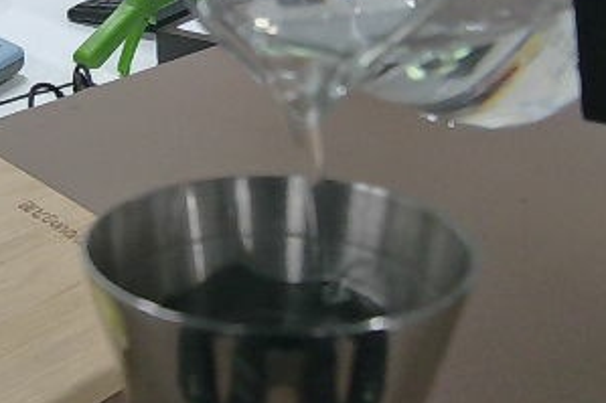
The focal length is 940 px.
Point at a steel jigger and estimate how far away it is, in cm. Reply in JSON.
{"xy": [276, 373], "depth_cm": 10.3}
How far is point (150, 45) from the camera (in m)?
1.12
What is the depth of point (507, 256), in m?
0.55
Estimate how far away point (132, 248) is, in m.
0.12
